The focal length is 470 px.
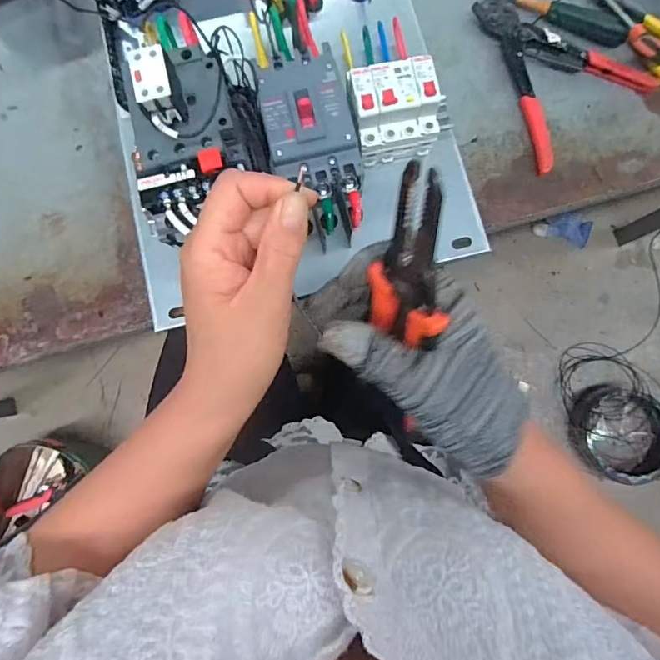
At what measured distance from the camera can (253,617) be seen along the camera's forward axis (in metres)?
0.189

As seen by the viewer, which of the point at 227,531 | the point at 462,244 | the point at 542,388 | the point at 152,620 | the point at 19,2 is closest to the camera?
the point at 152,620

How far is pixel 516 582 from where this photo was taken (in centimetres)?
20.0

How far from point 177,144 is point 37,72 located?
0.956 ft

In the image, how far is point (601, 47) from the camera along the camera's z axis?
464 millimetres

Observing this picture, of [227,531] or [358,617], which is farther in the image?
[227,531]

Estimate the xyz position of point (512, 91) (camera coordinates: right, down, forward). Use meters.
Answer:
(0.193, -0.253, 0.471)

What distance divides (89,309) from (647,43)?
1.996 feet

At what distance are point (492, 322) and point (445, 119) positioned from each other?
0.740 meters

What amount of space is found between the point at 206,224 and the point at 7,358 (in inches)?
13.79

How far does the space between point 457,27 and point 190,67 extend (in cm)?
30.6

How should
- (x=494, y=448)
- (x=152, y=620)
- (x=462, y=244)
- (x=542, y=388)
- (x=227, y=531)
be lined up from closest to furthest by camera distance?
(x=152, y=620), (x=227, y=531), (x=494, y=448), (x=462, y=244), (x=542, y=388)

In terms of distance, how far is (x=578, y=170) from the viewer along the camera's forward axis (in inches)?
18.02

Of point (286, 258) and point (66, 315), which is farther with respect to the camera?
point (66, 315)

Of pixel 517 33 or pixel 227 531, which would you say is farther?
pixel 517 33

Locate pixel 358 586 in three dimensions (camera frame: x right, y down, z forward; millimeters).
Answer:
(12, 104, 200)

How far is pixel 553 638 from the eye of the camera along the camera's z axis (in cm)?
18.0

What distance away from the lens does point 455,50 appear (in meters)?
0.483

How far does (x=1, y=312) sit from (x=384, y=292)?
15.97 inches

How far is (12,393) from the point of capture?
1.114 m

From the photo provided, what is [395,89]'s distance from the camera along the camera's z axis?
388 mm

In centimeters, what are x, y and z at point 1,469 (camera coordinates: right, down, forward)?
(-67.8, 28.3, 100.6)

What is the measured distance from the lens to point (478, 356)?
0.785ft
